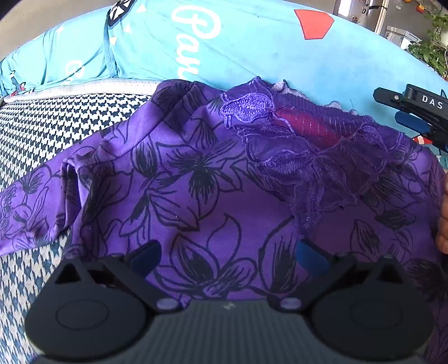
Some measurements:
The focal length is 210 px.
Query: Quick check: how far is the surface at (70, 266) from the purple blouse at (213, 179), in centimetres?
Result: About 14.1 cm.
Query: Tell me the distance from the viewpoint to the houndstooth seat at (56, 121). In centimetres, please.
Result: About 25.6 cm.
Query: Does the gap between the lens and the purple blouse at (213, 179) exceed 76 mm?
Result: Yes.
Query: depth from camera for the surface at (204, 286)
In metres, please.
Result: About 0.144 m.
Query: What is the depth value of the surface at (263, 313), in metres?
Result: About 0.056 m.
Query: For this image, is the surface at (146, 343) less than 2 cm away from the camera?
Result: No.
